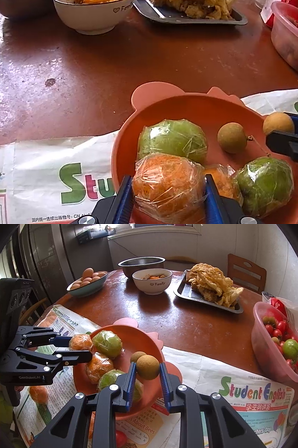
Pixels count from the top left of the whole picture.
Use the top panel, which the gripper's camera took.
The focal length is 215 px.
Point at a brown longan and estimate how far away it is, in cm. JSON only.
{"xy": [231, 137], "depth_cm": 17.1}
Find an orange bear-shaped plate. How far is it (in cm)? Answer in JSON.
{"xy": [166, 114], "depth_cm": 17.8}
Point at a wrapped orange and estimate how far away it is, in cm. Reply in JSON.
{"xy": [163, 197], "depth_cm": 9.8}
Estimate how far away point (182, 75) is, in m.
0.24
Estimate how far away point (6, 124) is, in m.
0.16
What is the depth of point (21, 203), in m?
0.13
